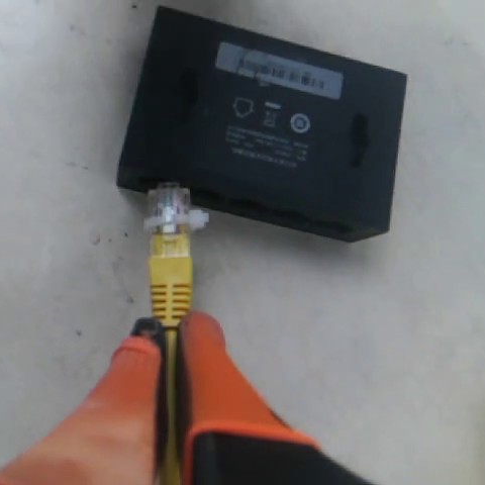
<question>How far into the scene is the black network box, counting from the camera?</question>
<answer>About 5.8 inches.</answer>
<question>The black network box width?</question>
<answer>I'd say 2.2 inches.</answer>
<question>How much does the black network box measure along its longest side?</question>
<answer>Roughly 3.1 inches.</answer>
